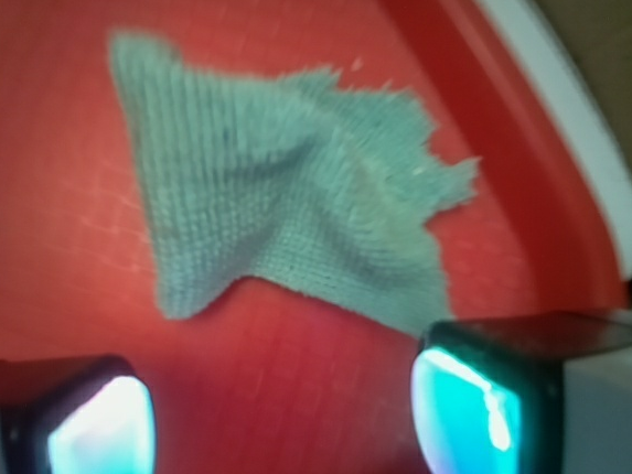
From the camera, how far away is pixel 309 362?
96 mm

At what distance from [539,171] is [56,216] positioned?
128 millimetres

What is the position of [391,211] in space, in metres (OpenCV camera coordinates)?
(0.017, -0.006, 0.083)

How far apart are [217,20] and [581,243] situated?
118 millimetres

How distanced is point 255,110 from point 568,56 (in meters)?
0.130

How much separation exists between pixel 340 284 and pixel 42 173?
0.276 ft

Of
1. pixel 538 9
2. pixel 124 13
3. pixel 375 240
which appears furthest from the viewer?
pixel 538 9

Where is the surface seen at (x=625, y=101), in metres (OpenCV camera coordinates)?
(0.106, -0.046, 0.120)

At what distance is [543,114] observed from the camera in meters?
0.096

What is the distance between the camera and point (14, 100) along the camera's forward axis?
9.1 centimetres

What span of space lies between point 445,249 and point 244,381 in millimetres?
66

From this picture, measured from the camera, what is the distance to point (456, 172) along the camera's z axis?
98 mm

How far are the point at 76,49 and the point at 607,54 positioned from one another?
6.60 inches

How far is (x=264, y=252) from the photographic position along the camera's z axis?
0.084m

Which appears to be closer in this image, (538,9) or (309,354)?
(309,354)

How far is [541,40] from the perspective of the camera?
13.0 centimetres

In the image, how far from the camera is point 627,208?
129mm

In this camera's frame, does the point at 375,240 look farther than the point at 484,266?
No

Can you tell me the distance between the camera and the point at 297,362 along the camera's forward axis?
95 mm

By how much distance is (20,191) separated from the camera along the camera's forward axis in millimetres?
88

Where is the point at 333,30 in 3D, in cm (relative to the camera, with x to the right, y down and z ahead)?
(0.5, -6.1, 10.8)

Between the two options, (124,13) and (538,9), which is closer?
(124,13)

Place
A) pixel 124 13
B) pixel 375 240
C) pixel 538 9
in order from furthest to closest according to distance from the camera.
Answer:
pixel 538 9
pixel 124 13
pixel 375 240
